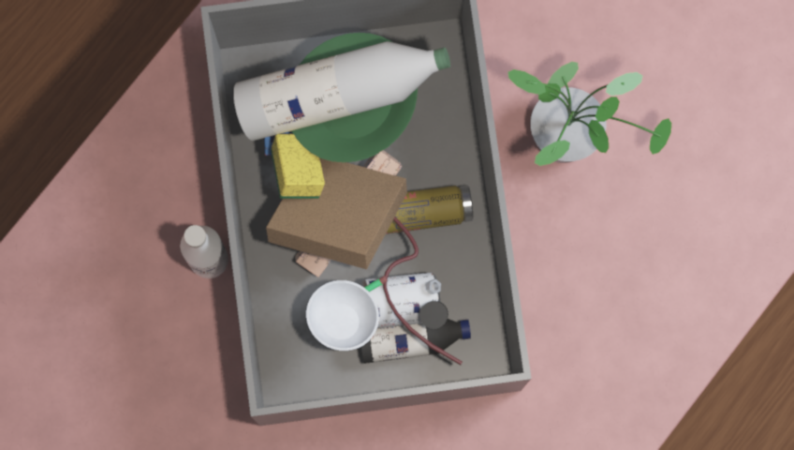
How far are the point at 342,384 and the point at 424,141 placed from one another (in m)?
0.399

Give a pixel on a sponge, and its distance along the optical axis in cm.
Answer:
(296, 169), 292.9 cm

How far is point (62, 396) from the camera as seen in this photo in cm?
306.7

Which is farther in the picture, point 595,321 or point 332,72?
point 595,321

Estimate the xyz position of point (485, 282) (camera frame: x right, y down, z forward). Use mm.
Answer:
(136, 88, 3096)

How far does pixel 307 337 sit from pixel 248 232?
186 millimetres

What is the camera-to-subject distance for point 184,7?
394.6 centimetres

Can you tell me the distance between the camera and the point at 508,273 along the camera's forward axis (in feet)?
9.483

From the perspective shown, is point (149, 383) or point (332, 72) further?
point (149, 383)

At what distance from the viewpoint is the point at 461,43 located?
10.356ft

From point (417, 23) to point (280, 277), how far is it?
0.452 meters

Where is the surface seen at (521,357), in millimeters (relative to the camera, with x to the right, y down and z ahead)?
(177, 189, 2871)

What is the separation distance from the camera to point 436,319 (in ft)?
9.682

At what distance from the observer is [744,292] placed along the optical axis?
10.168 ft

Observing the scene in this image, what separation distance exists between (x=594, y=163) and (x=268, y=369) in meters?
0.596

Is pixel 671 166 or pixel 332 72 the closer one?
pixel 332 72

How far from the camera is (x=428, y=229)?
3.109m

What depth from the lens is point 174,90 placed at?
3.145 meters
